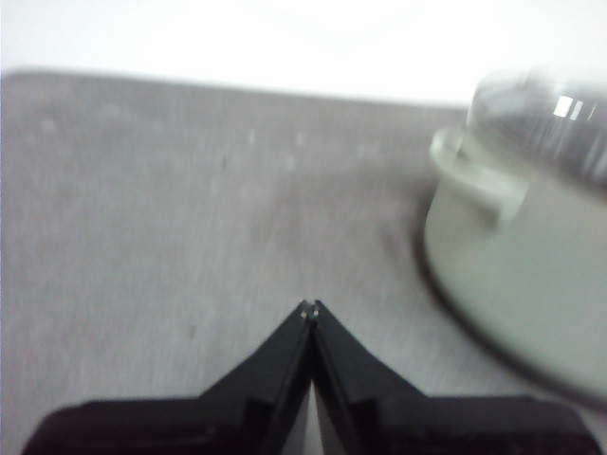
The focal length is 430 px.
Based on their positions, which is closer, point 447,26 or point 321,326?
point 321,326

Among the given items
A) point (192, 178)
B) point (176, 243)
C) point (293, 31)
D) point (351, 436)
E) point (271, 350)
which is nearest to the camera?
point (351, 436)

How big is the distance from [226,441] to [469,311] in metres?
0.28

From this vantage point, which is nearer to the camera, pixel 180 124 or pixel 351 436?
pixel 351 436

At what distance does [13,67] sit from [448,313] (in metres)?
0.73

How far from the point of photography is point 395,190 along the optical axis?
20.07 inches

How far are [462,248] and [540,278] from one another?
0.06 metres

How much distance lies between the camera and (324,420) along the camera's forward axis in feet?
0.35

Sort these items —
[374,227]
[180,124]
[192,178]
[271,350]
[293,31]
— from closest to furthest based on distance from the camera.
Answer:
[271,350]
[374,227]
[192,178]
[180,124]
[293,31]

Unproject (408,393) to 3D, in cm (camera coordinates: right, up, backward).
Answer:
(1.8, -3.1, -8.0)

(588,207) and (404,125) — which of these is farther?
(404,125)

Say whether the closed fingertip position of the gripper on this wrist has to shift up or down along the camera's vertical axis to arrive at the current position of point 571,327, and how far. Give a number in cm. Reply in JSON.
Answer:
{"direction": "down", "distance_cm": 2.9}

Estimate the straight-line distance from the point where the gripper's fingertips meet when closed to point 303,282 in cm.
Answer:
22.3

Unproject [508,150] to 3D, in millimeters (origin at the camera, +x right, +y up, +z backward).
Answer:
(118, 46, -257)

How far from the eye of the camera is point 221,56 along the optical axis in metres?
0.69

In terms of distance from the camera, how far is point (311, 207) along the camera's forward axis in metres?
0.46

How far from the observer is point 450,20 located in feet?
2.29

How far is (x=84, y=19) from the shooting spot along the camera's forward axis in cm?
64.4

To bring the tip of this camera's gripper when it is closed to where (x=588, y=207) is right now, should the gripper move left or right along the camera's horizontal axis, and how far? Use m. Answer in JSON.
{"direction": "right", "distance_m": 0.141}

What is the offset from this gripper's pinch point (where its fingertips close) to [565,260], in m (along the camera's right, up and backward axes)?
(0.137, 0.010, -0.100)

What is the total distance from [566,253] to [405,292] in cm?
14.6

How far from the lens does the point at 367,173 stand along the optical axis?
0.54m

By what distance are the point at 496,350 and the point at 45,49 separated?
2.422ft

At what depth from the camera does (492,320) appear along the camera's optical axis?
11.01 inches

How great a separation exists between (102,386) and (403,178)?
39.9cm

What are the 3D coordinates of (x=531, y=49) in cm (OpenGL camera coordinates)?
(37.7, 30.5, -73.9)

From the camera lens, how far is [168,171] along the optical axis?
1.577ft
